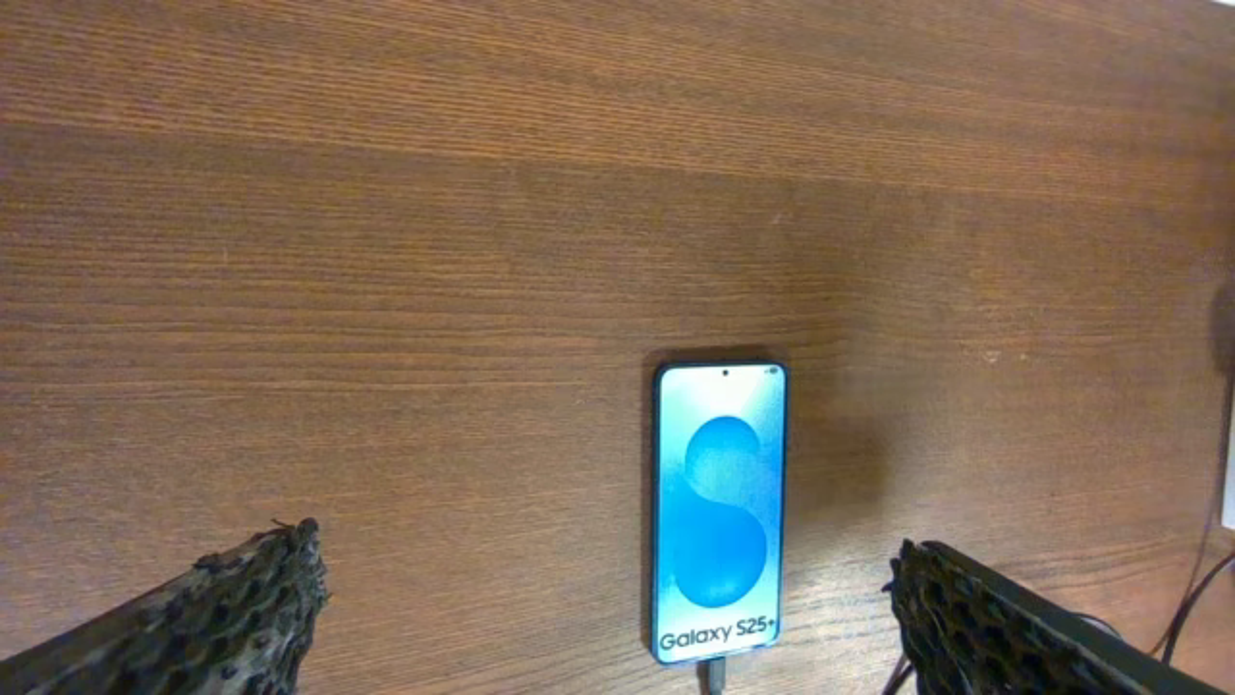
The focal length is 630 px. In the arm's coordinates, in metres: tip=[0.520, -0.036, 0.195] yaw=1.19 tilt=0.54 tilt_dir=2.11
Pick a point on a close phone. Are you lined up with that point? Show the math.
Close phone: at (722, 402)
Where the gripper would land: (465, 405)
Gap right in the image ≈ 0.128 m
Gap up in the image ≈ -0.002 m
Image right, in the arm's axes = (cos(yaw), sin(yaw)) = (cos(1.19), sin(1.19)) = (0.372, 0.928)
Image up, in the arm's axes = (-sin(yaw), cos(yaw)) = (-0.928, 0.372)
Move = gap right × image right + gap up × image up = 0.128 × (0.372, 0.928) + (-0.002) × (-0.928, 0.372) = (0.049, 0.118) m
New position = tip + move = (0.520, -0.036) + (0.049, 0.118) = (0.569, 0.082) m
Length of the move = √(0.049² + 0.118²) = 0.128 m
Lined up (within 0.02 m)? 0.128 ≥ 0.02, so no
